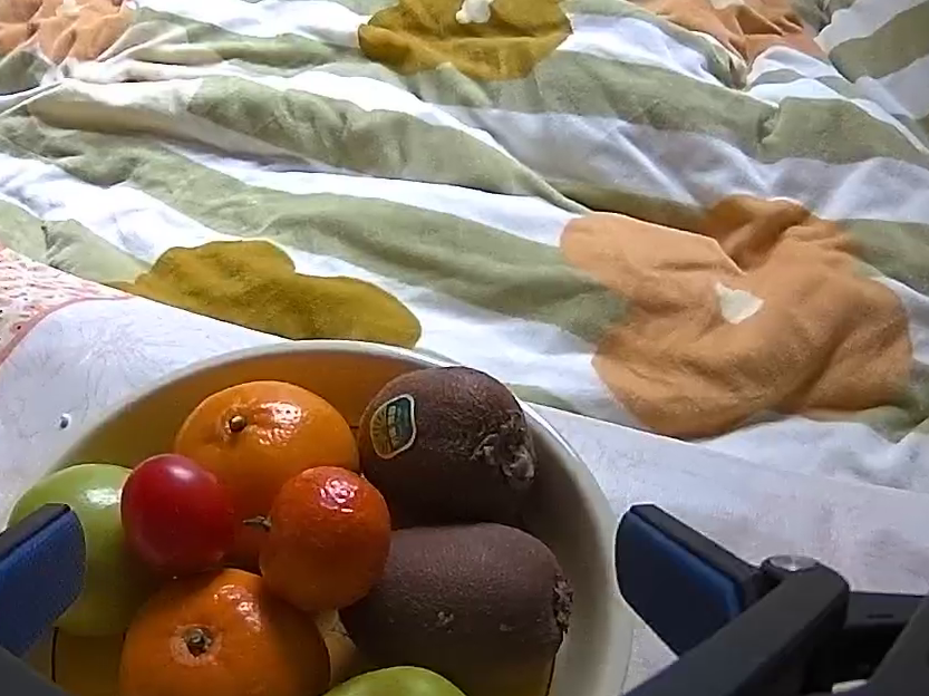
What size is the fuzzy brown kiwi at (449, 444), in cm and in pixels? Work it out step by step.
True size ~ 5.3 cm
Endpoints: (359, 446), (532, 443)
Apparent size = sqrt((532 - 359)**2 + (446 - 443)**2) = 173 px
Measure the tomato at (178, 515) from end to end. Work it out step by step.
True size ~ 3.3 cm
Endpoints: (168, 454), (188, 573)
Apparent size = sqrt((188 - 168)**2 + (573 - 454)**2) = 121 px
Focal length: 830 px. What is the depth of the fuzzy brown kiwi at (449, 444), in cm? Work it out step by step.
Distance from the camera = focal length * true size / apparent size = 830 * 5.3 / 173 = 25.4 cm
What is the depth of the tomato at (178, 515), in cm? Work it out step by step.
Distance from the camera = focal length * true size / apparent size = 830 * 3.3 / 121 = 22.6 cm
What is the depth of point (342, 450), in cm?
25.2
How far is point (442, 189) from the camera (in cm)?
67.9
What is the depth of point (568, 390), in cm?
52.7
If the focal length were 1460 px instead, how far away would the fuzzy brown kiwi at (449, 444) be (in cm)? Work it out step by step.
Distance from the camera = focal length * true size / apparent size = 1460 * 5.3 / 173 = 44.7 cm
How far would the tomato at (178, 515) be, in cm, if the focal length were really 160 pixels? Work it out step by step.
Distance from the camera = focal length * true size / apparent size = 160 * 3.3 / 121 = 4.4 cm
